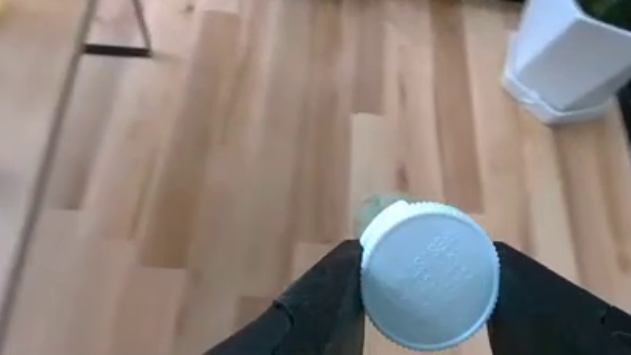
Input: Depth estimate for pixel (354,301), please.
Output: 8.5 cm, roughly.
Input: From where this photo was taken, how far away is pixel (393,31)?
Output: Around 57.2 cm.
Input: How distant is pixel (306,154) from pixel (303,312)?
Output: About 41.5 cm.
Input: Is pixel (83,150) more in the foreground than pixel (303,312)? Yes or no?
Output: no
